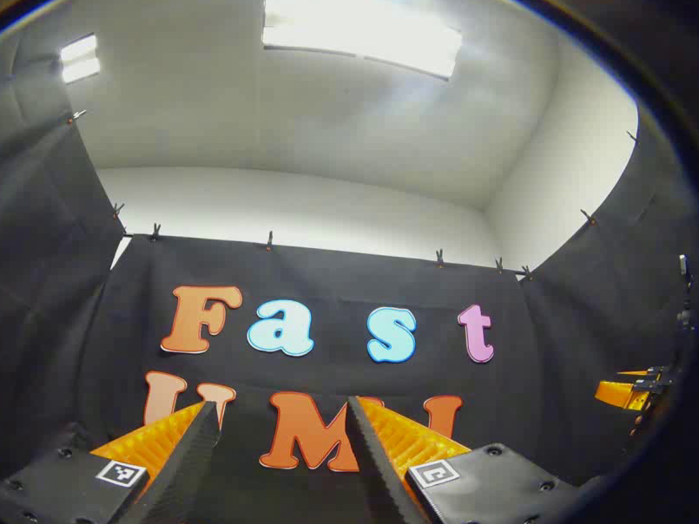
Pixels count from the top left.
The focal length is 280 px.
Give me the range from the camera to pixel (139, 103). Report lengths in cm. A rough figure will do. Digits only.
116
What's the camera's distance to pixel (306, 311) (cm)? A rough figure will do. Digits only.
94
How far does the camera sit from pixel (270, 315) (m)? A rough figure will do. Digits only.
0.93
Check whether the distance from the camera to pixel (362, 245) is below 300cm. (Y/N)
Y
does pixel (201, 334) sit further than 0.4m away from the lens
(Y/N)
Y
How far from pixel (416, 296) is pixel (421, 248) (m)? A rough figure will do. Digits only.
0.77
